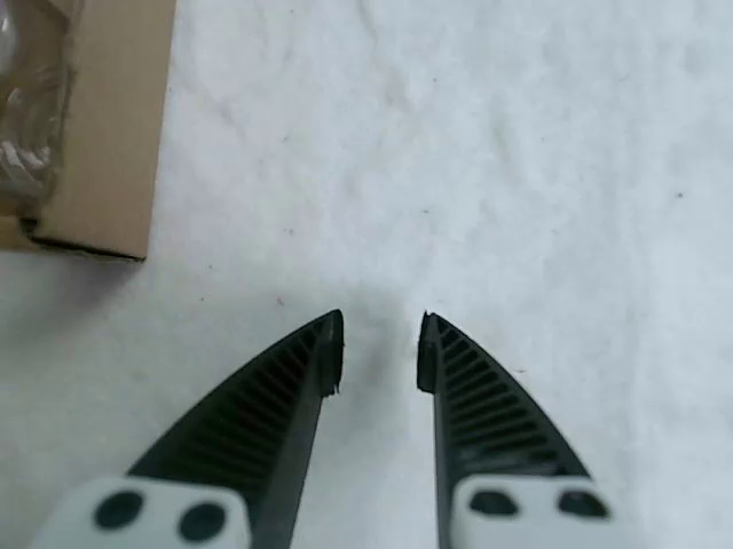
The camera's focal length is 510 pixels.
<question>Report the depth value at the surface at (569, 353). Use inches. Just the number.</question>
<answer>7.7</answer>
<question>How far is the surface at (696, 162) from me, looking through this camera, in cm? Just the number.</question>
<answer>20.7</answer>
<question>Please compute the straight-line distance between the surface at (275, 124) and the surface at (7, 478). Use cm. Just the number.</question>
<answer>15.4</answer>
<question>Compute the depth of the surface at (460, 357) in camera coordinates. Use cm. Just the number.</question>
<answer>11.7</answer>
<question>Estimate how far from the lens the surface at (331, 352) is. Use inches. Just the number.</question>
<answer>5.1</answer>
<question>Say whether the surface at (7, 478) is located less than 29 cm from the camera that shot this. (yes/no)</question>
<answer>yes</answer>
